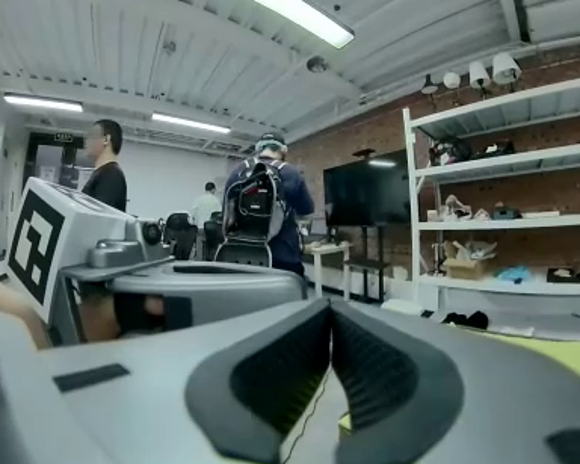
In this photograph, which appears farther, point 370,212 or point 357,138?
point 357,138

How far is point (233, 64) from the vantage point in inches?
86.88

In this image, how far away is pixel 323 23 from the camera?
119.1cm

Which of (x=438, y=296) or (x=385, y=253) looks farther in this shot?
(x=385, y=253)

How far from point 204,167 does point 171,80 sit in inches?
103.93

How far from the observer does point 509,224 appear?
3.296ft

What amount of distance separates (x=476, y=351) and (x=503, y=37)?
294.4cm

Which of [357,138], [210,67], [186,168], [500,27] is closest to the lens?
[500,27]

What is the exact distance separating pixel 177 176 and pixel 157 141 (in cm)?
83.3

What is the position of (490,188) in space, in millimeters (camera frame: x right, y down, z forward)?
(1757, -333, 1509)

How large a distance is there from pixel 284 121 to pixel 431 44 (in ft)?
9.098

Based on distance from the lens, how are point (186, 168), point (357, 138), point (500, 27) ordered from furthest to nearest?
point (186, 168) → point (357, 138) → point (500, 27)

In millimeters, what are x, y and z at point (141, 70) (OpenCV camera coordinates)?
(-1920, -1845, 2184)

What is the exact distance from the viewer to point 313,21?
3.890 ft

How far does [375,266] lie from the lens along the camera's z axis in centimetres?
211.4

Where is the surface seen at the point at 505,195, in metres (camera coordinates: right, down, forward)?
(1.832, -0.247, 1.407)

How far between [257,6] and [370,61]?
4.466ft

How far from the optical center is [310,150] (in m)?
3.537

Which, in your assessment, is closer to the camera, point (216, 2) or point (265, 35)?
point (216, 2)

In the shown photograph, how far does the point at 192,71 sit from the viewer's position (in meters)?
2.329

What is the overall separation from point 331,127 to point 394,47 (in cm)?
152.5

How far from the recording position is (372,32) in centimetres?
154.8

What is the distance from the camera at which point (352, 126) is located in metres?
2.776
